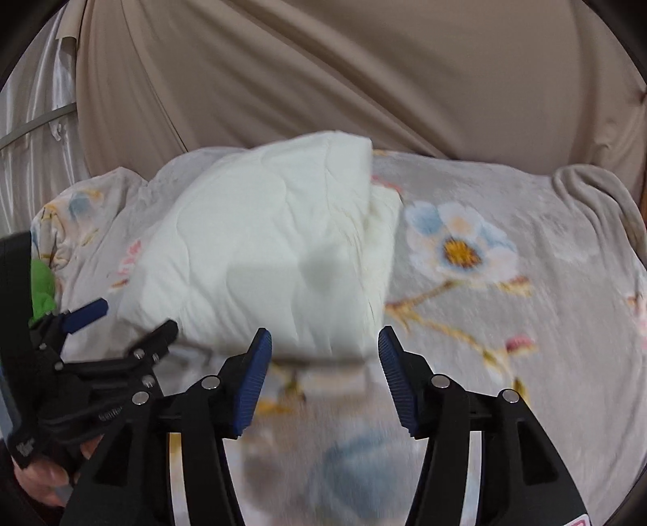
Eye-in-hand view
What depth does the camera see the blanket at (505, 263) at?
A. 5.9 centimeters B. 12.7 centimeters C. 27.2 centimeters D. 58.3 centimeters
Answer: C
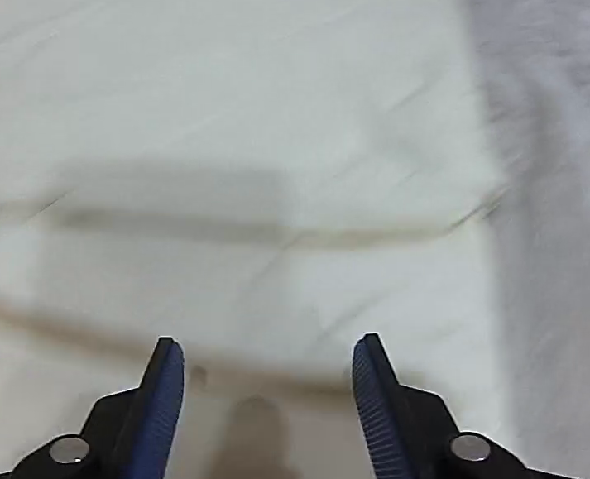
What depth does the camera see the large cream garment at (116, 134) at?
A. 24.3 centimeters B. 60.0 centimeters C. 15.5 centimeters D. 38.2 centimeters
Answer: A
